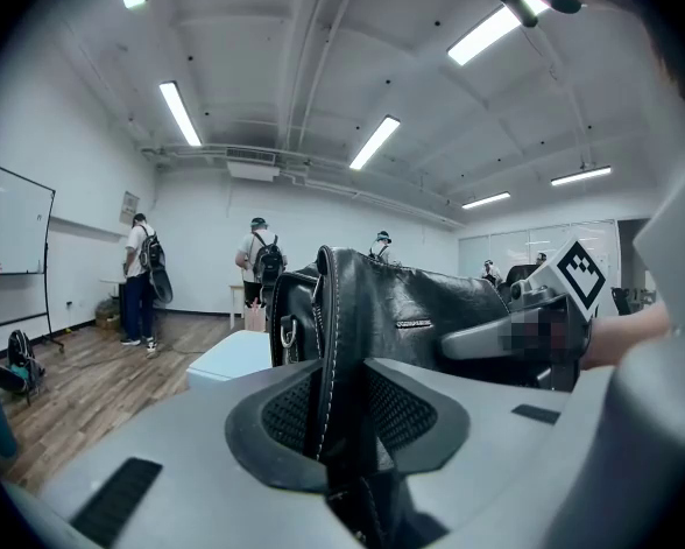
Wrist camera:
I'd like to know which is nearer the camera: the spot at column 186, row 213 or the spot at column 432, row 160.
The spot at column 186, row 213 is nearer the lens.
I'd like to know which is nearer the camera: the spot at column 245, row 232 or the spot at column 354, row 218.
The spot at column 245, row 232 is nearer the lens.
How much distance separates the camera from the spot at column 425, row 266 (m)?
It's roughly 5.03 m from the lens.
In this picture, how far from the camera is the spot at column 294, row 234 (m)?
Its depth is about 3.76 m.
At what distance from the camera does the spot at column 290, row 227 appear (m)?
About 3.73 m.
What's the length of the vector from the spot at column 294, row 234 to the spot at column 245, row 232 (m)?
approx 1.05 m
